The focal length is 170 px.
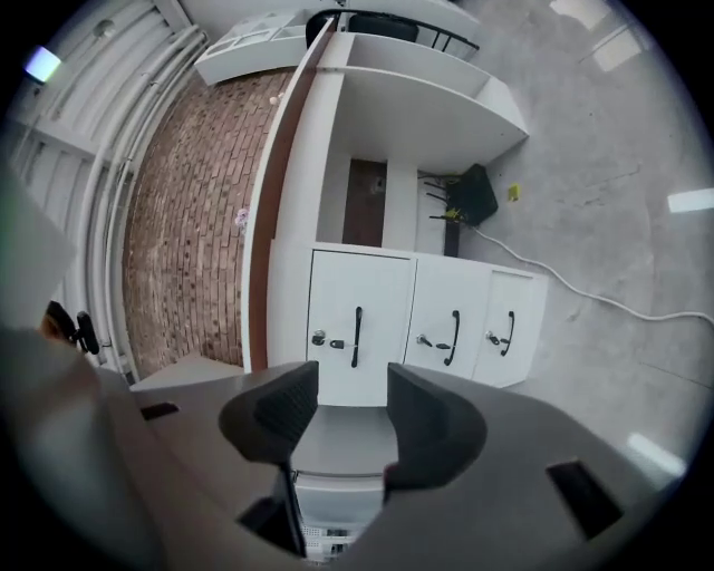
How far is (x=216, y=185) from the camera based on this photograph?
747 millimetres

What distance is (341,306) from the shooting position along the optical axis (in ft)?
0.956

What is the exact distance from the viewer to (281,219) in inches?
11.22

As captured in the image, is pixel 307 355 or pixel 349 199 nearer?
pixel 307 355

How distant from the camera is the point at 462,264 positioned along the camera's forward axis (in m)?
0.305

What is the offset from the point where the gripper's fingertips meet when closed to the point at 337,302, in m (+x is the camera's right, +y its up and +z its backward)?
(-0.023, 0.016, -0.184)

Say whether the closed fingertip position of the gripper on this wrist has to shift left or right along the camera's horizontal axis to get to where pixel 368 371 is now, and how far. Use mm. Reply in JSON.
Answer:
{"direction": "right", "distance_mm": 33}

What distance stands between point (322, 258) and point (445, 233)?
0.728m

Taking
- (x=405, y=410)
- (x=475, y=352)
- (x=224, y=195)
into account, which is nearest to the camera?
(x=405, y=410)

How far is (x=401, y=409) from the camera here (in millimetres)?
83

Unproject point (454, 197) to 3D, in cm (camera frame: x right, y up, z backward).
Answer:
(50.6, 42.5, -73.4)

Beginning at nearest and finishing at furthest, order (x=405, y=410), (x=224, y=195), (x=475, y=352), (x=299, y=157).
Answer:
(x=405, y=410) < (x=299, y=157) < (x=475, y=352) < (x=224, y=195)

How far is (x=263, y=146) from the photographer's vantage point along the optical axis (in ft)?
2.471

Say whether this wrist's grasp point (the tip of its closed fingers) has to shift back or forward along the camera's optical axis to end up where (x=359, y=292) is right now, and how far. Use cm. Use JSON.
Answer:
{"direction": "forward", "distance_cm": 18.6}

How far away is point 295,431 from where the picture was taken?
6.5 cm

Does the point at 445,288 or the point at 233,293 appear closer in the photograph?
the point at 445,288

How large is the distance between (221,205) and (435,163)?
1141 mm

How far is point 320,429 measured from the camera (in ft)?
1.549

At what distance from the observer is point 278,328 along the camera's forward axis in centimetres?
28.4

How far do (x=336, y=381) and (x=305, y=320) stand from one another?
13.6 cm

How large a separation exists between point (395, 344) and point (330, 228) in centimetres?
57.8

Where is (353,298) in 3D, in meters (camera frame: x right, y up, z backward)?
(-0.003, -0.029, -0.292)

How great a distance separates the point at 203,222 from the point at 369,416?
4.261 ft

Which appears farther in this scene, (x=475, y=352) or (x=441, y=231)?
(x=441, y=231)

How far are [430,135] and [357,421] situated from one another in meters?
1.114

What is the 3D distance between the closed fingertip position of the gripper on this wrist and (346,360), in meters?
0.212

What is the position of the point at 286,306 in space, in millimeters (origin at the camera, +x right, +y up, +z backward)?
(-122, -44, -284)
